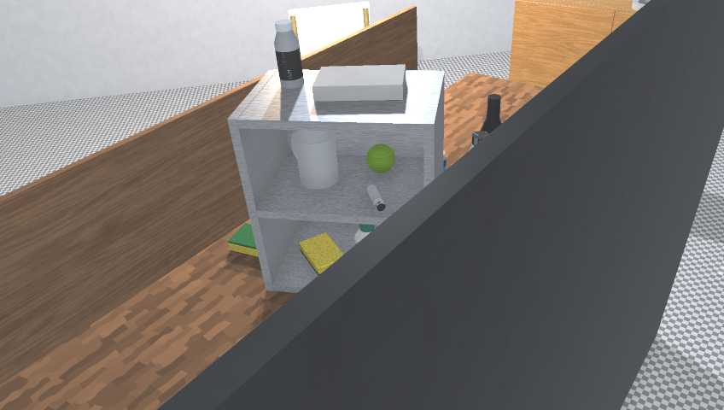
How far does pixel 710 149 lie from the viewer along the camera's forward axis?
151.1 centimetres

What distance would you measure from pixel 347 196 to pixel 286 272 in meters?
0.235

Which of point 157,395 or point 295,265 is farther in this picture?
point 295,265

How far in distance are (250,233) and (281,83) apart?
1.282 ft

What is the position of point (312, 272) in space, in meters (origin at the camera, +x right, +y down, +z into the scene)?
(-0.103, 0.140, 1.173)

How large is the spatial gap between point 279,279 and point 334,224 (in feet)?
0.683

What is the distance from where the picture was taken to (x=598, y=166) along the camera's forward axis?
0.613m

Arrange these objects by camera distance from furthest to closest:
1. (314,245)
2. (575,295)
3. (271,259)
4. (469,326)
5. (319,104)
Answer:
1. (314,245)
2. (271,259)
3. (319,104)
4. (575,295)
5. (469,326)

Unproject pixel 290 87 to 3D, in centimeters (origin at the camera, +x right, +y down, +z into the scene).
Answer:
(-12.9, -21.3, 103.0)

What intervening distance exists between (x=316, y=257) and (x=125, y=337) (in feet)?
1.300

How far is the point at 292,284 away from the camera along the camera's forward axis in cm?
114.9

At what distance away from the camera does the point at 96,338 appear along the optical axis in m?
1.086

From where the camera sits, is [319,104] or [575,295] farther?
[319,104]

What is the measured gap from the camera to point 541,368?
0.711 m

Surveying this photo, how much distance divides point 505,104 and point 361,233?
89.2cm

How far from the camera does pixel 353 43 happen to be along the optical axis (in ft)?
6.044

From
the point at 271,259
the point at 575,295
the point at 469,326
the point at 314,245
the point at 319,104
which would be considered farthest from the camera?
the point at 314,245

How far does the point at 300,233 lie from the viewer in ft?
4.218

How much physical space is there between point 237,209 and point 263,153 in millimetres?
637

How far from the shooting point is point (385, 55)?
1996 millimetres

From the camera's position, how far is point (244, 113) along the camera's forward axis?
959 millimetres

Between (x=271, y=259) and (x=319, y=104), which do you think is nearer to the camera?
(x=319, y=104)

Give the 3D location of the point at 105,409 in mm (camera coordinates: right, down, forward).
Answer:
(-430, 342, 951)
